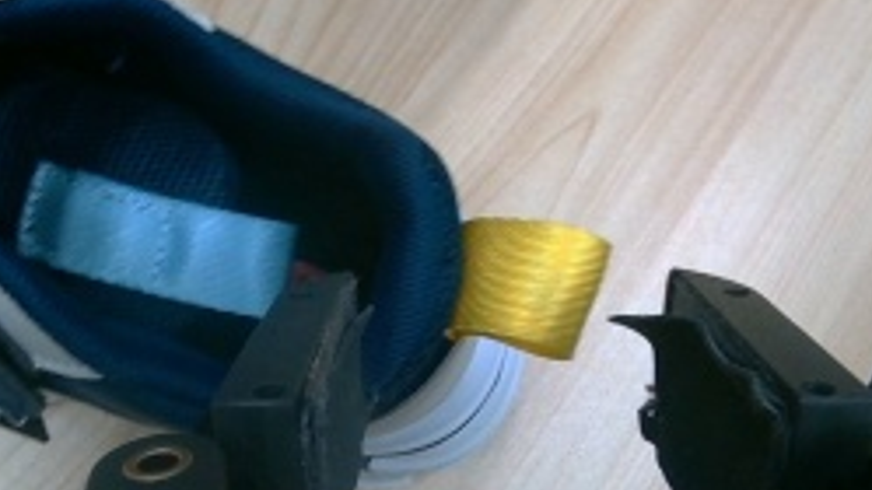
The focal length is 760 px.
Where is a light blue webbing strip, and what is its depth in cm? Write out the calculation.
Location: (176, 250)
Edge pixels: (144, 292), (167, 201)
Size in pixels = sqrt((167 - 144)^2 + (292 - 201)^2) = 94 px
Physical size ≈ 1.9 cm
Depth = focal length * physical size / size in pixels = 760 * 1.9 / 94 = 15.4 cm
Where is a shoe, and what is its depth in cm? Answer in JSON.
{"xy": [43, 183], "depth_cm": 14.7}
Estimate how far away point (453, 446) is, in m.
0.215
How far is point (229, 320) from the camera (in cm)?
15.8
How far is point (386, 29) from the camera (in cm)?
22.8
